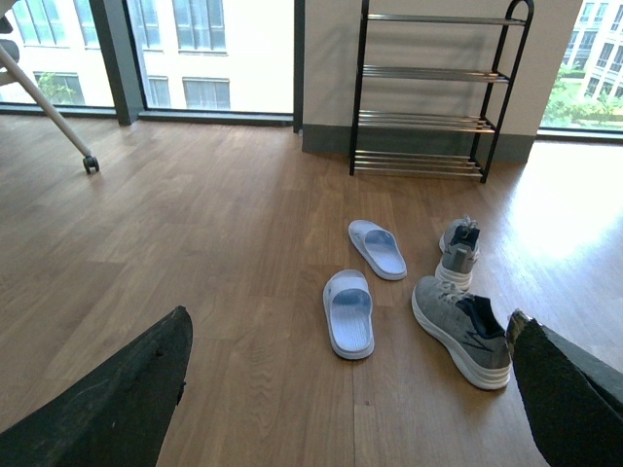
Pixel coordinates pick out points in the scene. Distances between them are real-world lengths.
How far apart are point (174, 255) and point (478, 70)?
1.204 meters

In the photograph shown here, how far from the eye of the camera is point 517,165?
153.2 cm

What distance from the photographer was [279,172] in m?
1.452

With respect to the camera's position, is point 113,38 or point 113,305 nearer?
point 113,305

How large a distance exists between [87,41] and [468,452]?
248.1 cm

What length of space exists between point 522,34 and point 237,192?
1107 mm

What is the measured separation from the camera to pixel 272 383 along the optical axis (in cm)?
66.4

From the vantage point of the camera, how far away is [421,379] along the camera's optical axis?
679 millimetres

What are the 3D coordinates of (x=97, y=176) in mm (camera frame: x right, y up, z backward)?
(-779, 224, -1408)

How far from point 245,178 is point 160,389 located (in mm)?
1353

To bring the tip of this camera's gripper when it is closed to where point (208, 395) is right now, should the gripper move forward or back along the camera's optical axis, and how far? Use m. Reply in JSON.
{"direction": "forward", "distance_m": 0.543}

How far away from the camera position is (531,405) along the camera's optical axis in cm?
7.9

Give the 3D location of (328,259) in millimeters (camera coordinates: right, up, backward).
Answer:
(43, -53, -973)

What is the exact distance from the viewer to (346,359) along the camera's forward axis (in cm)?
70.9

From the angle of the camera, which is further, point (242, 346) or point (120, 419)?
point (242, 346)

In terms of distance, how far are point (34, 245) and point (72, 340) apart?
427mm

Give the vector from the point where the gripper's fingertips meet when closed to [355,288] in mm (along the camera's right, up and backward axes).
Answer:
(84, -84, -708)

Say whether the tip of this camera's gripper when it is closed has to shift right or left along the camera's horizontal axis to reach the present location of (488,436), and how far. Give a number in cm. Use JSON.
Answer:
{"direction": "right", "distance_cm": 3.1}

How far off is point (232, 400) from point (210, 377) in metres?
0.061

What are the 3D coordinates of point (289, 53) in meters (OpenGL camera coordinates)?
(-0.108, 0.925, -1.935)

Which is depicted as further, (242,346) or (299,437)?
(242,346)

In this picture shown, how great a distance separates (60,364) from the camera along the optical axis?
2.262ft

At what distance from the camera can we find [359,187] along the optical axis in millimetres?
1343

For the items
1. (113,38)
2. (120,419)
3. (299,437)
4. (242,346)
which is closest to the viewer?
(120,419)

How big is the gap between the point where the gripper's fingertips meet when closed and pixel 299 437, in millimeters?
561

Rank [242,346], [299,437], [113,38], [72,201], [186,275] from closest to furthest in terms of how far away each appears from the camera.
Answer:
[299,437], [242,346], [186,275], [72,201], [113,38]

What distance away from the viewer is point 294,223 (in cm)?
112.8
